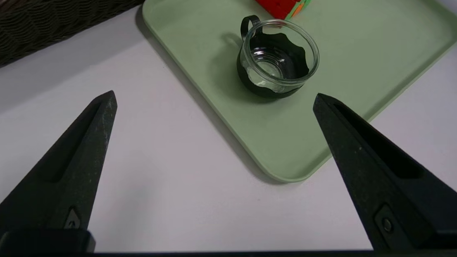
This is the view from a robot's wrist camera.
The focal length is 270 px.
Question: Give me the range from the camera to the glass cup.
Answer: 0.297 metres

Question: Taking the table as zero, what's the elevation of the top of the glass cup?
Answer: 0.052 metres

